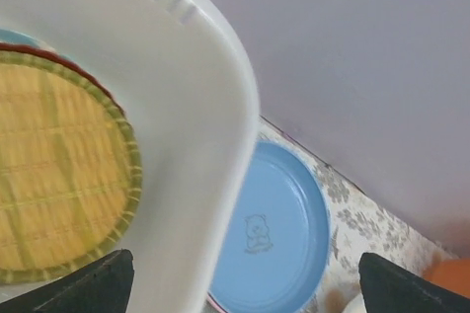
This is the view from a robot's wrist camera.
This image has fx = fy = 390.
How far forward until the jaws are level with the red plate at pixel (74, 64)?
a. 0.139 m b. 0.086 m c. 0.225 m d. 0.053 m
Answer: c. 0.225 m
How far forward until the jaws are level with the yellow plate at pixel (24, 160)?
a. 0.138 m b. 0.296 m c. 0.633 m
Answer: a. 0.138 m
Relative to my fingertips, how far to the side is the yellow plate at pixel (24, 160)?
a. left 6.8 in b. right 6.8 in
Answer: a. left 6.8 in
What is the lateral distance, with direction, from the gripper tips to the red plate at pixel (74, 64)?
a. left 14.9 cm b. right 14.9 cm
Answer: a. left 14.9 cm
